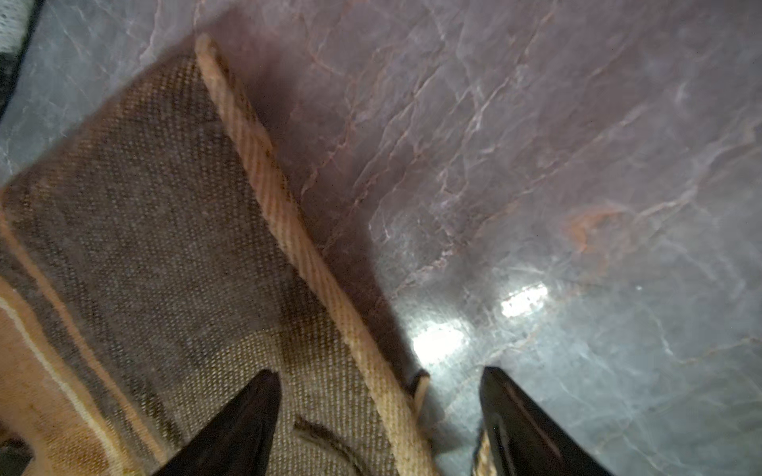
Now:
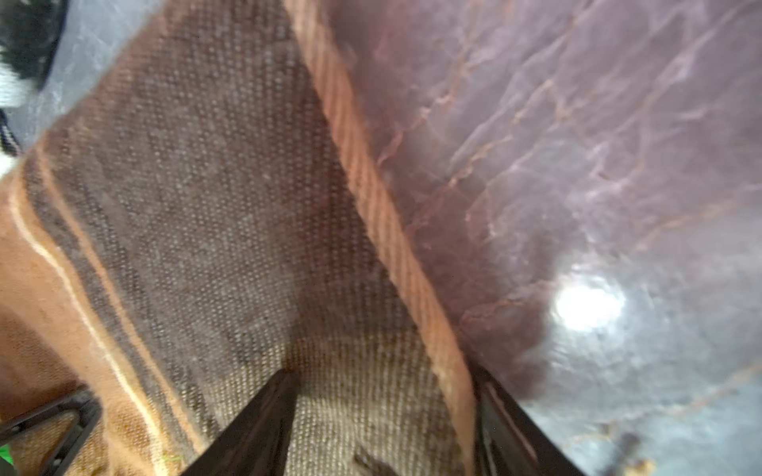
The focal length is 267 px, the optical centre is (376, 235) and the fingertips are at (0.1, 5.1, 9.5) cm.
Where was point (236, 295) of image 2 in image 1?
[185, 308]
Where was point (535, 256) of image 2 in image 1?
[417, 249]
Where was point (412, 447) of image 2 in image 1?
[337, 401]
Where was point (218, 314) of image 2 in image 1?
[171, 327]
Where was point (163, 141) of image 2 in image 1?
[119, 192]
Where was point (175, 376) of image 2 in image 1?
[135, 389]
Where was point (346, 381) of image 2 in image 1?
[284, 364]
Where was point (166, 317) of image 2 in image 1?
[125, 337]
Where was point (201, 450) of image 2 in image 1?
[167, 456]
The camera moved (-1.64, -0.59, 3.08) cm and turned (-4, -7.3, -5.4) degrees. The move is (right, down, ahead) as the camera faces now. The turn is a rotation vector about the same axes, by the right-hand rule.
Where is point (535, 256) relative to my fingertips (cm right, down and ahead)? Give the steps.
Match in image 1: (417, 249)
Lens distortion: small
Without the rotation = (417, 249) rotated by (4, 7.3, 5.4) degrees = (452, 236)
Disparity in x = 452 - 535 = -83 px
Pixels from centre = 452 - 376 = 76 px
Depth = (focal length * move right - pixels from centre * move ahead) / disparity = (267 * (-1.64) - 76 * 3.08) / (-83) = (-437.88 - 234.08) / (-83) = -671.96 / (-83) = 8.1 cm
Right of the camera = (x - centre x) * depth / focal length = (535 - 376) * 8.1 / 267 = 4.8 cm
Down from the camera = (y - centre y) * depth / focal length = (256 - 235) * 8.1 / 267 = 0.6 cm
From the fingertips = (right, down, depth) - fingertips = (4.8, 0.6, 8.1) - (0.1, 5.1, 9.5) = (4.7, -4.5, -1.4) cm
If I closed now, would that point be between the fingertips? no
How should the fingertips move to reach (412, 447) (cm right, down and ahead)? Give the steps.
Match in image 1: (337, 401)
Lens distortion: small
Without the rotation = (337, 401) rotated by (4, 7.3, 5.4) degrees = (358, 372)
Disparity in y = 372 - 447 = -75 px
Pixels from centre = 372 - 235 = 137 px
Depth = (focal length * move down - pixels from centre * move ahead) / disparity = (267 * (-0.59) - 137 * 3.08) / (-75) = (-157.53 - 421.96) / (-75) = -579.49 / (-75) = 7.7 cm
Right of the camera ≈ 1.0 cm
Down from the camera ≈ 5.7 cm
From the fingertips = (right, down, depth) - fingertips = (1.0, 5.7, 7.7) - (0.1, 5.1, 9.5) = (0.9, 0.6, -1.8) cm
If I closed now, would that point be between the fingertips? yes
